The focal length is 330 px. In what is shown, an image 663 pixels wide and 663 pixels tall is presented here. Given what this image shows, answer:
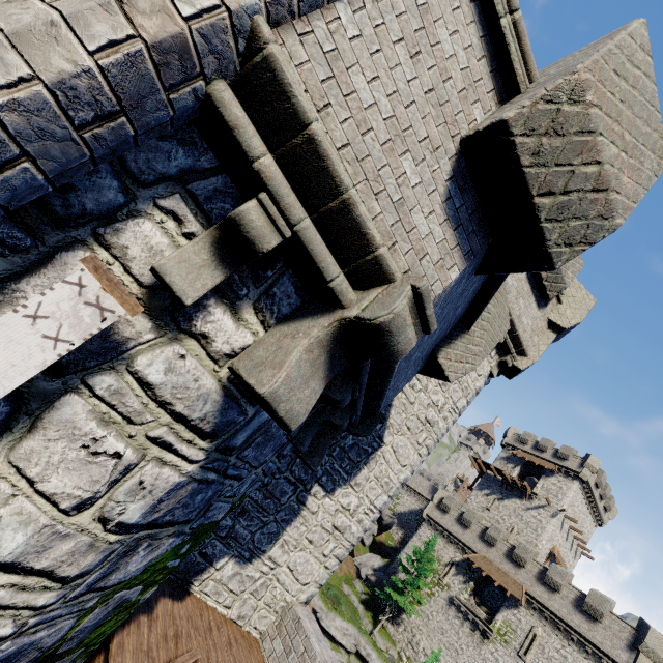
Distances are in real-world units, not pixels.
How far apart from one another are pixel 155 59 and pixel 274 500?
294 inches

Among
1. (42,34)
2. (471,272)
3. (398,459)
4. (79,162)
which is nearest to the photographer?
(42,34)

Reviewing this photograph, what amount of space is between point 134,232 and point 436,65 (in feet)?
8.47

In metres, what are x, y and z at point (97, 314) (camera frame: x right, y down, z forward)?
(-1.30, -0.10, 1.85)

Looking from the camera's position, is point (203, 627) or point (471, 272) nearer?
point (471, 272)

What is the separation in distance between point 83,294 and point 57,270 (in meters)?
0.35

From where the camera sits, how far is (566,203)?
2.74m

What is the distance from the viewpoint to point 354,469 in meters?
8.15

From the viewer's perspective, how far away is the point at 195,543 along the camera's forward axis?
409 centimetres

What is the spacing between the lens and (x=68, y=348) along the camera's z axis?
1803 mm

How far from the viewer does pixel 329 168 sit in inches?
85.0

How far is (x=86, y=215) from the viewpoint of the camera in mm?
2002

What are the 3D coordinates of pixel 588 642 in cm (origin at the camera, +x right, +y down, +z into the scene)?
(1977, 2390, 2545)

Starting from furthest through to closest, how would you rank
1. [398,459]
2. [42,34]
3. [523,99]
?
1. [398,459]
2. [523,99]
3. [42,34]

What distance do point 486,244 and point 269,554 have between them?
7.56 metres

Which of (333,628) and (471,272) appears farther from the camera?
(333,628)

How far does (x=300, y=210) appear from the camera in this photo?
221 centimetres

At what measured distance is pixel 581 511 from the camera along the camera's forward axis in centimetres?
4066

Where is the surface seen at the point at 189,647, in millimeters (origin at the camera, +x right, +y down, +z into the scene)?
(-2254, 5008, 5246)

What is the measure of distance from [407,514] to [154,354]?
64149 mm

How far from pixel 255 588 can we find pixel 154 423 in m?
6.93

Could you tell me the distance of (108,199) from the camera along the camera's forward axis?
6.71ft
